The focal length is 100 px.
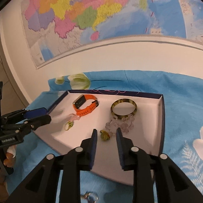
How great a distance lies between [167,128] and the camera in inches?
5.80

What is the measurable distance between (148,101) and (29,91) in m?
1.227

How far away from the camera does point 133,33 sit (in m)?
0.206

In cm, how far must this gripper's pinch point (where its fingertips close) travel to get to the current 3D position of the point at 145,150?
7.5

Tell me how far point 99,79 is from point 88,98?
0.311 feet

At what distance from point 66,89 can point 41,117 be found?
0.331m

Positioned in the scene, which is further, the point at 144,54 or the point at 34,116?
the point at 144,54

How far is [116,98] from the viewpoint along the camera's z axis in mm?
245

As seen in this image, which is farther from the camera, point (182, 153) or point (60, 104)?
point (60, 104)

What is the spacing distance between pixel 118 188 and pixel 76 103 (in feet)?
0.741

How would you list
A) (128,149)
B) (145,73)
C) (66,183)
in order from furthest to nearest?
(145,73), (128,149), (66,183)

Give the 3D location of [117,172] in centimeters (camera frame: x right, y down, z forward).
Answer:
(2.4, 10.9, 11.6)

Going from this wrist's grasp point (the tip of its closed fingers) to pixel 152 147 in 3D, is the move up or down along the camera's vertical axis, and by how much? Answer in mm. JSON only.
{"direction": "down", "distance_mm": 31}

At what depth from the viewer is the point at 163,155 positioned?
5.8 centimetres

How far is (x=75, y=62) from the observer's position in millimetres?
367

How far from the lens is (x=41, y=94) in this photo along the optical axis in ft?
1.533

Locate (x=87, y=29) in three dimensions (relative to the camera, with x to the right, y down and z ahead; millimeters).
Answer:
(-51, -241, 253)

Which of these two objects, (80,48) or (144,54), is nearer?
(144,54)

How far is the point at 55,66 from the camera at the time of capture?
438 mm

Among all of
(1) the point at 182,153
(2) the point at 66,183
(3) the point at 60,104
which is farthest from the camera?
(3) the point at 60,104

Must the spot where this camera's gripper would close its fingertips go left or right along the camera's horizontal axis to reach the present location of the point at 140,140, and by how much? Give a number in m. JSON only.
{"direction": "right", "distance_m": 0.061}

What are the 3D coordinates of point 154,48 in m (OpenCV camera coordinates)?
(0.144, -0.152, 0.206)

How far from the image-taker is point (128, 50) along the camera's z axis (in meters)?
0.250

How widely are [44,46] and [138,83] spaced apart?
0.491 meters

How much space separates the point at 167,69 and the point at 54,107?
1.204ft

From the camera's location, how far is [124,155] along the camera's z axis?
7.0 centimetres

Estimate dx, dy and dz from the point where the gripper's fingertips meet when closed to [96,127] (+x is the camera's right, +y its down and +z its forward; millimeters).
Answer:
(-18, 11, 74)
